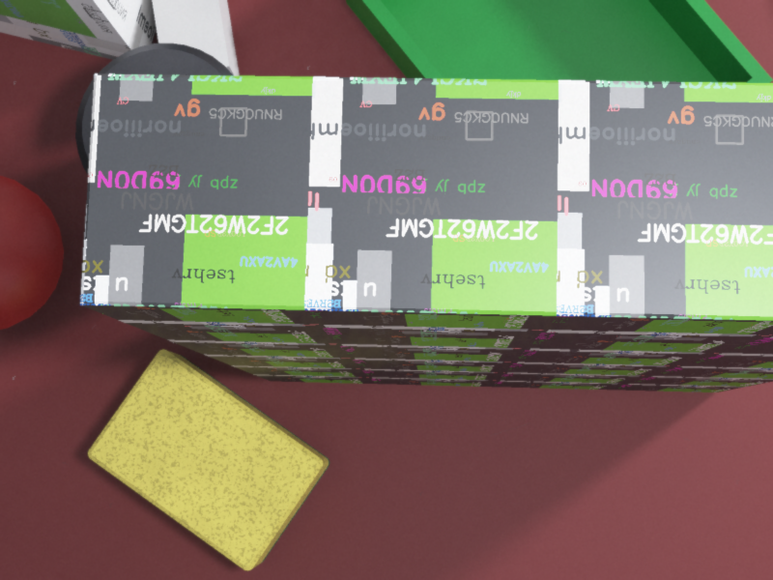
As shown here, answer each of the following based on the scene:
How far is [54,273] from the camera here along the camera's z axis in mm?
564

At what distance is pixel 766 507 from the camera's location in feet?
1.873

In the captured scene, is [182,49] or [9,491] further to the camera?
[9,491]

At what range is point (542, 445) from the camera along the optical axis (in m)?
0.579

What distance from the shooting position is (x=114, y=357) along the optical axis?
23.37 inches

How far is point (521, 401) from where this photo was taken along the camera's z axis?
0.582 meters

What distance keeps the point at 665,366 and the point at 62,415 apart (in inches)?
12.35

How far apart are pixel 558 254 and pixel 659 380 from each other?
241mm

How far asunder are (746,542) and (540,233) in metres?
0.355

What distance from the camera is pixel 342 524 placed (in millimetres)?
578

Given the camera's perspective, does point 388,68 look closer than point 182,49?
No

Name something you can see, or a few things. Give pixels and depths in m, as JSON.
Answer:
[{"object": "box", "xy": [440, 228], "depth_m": 0.272}]

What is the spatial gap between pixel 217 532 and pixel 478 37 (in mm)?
276

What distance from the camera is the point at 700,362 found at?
0.395 m

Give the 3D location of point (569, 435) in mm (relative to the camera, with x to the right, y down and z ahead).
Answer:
(89, 71, 579)

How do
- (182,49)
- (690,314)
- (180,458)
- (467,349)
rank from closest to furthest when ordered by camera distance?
1. (690,314)
2. (467,349)
3. (182,49)
4. (180,458)

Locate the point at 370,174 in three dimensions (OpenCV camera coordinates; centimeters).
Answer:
(-0.4, -2.7, 27.4)

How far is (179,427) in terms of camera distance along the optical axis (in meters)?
0.549
